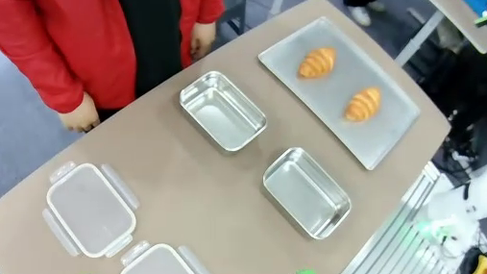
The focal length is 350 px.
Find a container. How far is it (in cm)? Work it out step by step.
Location: (222, 112)
Opposite edges: (193, 83), (250, 141)
Apparent size = √((250 − 193)² + (141 − 83)²) = 81 px
True size ≈ 18.5 cm
Depth = focal length × true size ÷ apparent size = 350 × 18.5 ÷ 81 = 79.9 cm
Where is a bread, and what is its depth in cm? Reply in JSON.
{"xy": [318, 62], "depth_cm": 82.7}
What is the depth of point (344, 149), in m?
0.799
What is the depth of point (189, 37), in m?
0.850
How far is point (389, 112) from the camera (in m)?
0.847
